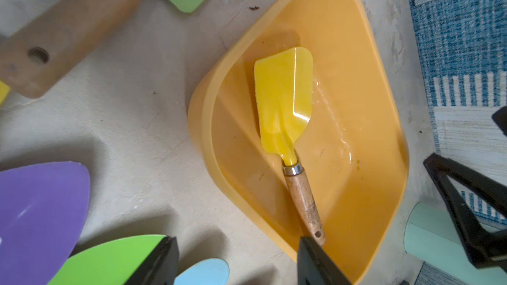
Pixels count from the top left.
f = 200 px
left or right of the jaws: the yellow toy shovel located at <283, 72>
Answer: right
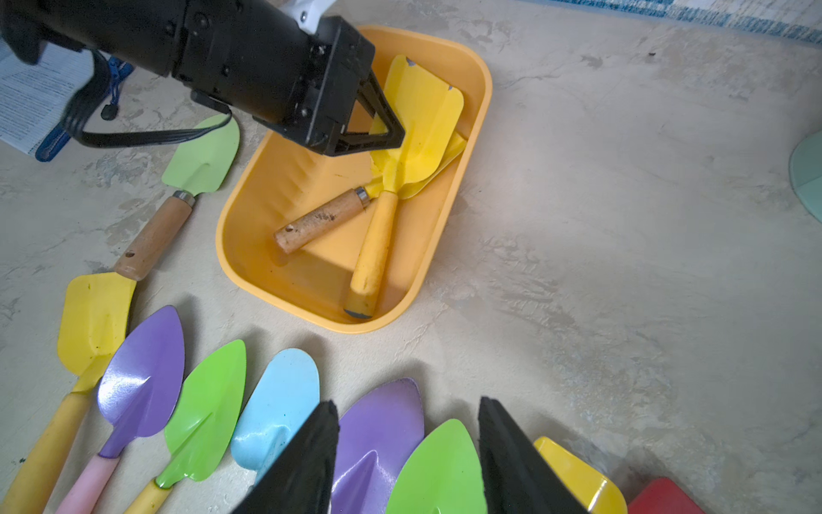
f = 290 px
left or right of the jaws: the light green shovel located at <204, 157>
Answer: left
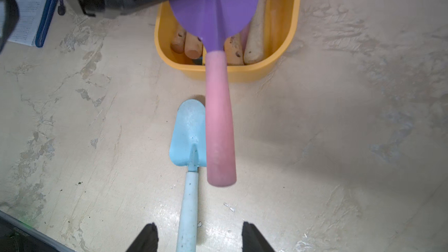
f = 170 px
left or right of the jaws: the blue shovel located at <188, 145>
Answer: left
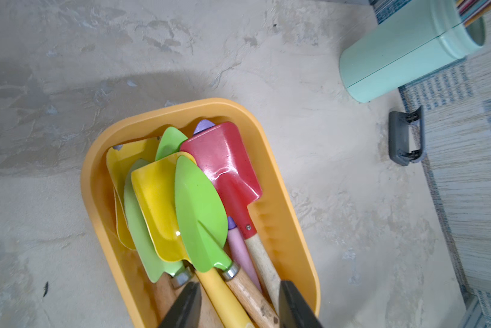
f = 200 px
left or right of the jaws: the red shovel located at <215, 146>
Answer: left
